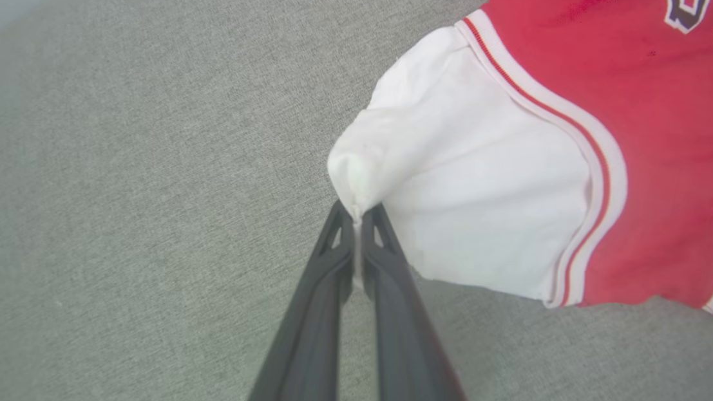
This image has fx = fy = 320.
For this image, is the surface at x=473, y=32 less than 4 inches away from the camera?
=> No
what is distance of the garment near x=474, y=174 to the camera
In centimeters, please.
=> 13.2 centimeters
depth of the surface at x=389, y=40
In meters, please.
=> 0.175 meters
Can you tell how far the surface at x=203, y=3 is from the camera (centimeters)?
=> 20.7 centimeters
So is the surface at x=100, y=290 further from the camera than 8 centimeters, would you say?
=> Yes
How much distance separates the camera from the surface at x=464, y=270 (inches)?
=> 5.4 inches
